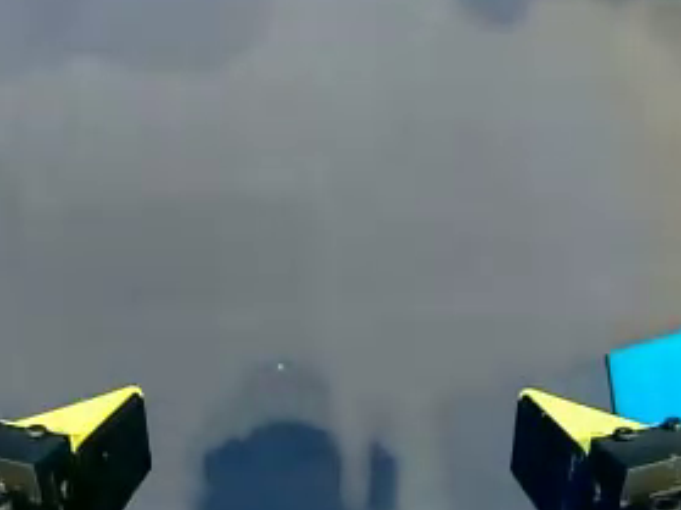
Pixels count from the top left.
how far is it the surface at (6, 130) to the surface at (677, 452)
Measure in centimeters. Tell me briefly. Somewhere around 46.7 centimetres.
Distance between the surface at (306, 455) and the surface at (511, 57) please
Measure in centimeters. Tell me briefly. It comes to 37.0 centimetres.
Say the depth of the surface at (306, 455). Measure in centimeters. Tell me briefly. Somewhere near 32.1 centimetres.
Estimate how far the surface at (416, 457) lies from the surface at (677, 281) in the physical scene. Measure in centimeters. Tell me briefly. It's about 27.1 centimetres.
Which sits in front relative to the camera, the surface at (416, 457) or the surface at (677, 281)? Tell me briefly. Closer: the surface at (416, 457)
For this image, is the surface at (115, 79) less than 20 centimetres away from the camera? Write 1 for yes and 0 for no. 0
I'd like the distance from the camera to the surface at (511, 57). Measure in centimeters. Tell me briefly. Maybe 42.2 centimetres.
